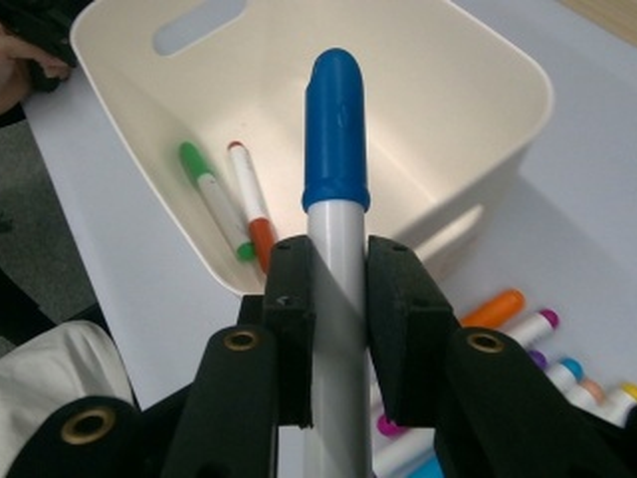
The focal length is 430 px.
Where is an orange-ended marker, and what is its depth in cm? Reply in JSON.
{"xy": [504, 305], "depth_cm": 28.4}
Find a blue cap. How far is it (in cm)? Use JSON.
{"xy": [337, 172], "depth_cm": 10.9}
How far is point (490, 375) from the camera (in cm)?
6.1
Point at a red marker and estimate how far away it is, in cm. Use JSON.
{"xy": [261, 230], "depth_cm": 33.1}
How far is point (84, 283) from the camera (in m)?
1.186
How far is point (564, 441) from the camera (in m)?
0.049
